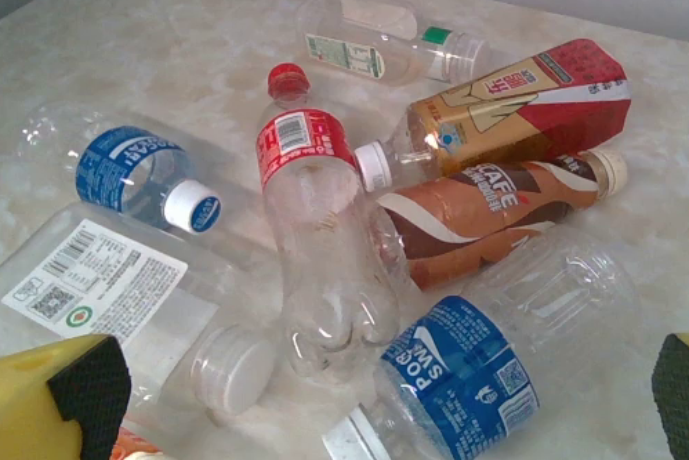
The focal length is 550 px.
<question>Ignore everything else; how wide is the blue label seen at <454, 361>? A rough figure will do.</question>
<answer>0.05 metres</answer>
<question>Range to the white-capped bottle seen at <379, 39>? A rough figure will do.</question>
<answer>0.44 metres</answer>
<question>Camera distance of the brown bottle seen at <452, 225>? A rough figure will do.</question>
<answer>0.29 metres</answer>
